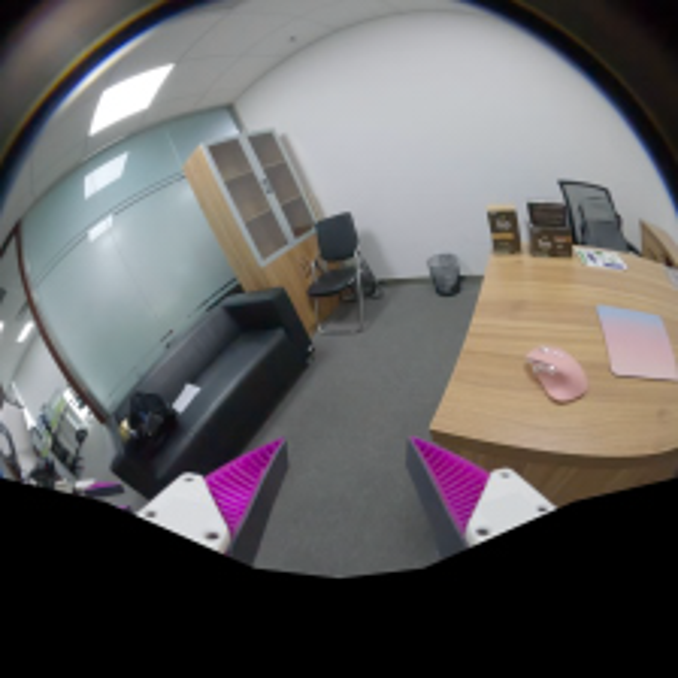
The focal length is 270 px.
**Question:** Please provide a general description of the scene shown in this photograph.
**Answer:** The photograph shows a room with a dark sofa beside a frosted glass partition, a tall wooden cabinet with glazed doors, and a black chair near a waste bin. On the right is a wooden desk bearing a pink computer mouse, a pink and blue mat and some dark boxes. Two gripper fingers with magenta inner surfaces are visible in the foreground.

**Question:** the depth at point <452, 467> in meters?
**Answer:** 0.11 m.

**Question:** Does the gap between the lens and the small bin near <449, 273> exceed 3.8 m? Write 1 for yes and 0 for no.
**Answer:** 0

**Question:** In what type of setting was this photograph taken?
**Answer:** An office.

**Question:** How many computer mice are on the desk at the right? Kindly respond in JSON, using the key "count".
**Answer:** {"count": 1}

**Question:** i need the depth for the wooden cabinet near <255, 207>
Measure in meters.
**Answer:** 1.78 m.

